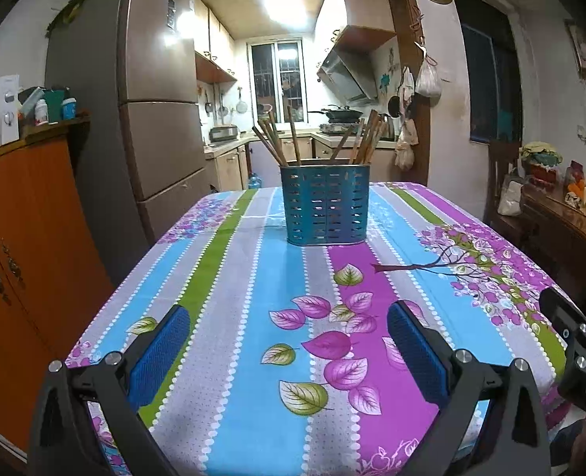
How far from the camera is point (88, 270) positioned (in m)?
0.629

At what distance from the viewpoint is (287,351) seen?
227mm

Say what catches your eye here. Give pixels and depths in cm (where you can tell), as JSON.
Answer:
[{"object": "table", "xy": [248, 295], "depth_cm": 31.3}, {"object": "chopsticks", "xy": [362, 140]}, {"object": "blue holder", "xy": [326, 205], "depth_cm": 38.9}]

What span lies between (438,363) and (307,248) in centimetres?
35.4

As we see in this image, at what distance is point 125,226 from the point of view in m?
0.732

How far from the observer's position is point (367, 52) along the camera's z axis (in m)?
1.678

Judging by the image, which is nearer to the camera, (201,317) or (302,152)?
(201,317)

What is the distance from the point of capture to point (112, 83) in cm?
50.3

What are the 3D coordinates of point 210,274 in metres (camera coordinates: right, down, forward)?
(-0.129, 0.058, 0.361)

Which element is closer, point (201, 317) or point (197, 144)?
point (201, 317)

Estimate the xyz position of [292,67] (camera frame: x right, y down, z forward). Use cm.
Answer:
(0.5, -244.9, 285.4)

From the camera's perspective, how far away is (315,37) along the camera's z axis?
7.631ft

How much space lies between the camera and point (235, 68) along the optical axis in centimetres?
263.1

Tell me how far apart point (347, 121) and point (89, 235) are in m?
2.099

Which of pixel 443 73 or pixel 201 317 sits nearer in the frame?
pixel 201 317

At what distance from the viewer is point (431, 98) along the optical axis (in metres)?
1.083

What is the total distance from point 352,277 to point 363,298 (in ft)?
0.149

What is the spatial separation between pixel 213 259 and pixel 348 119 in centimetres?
203.2
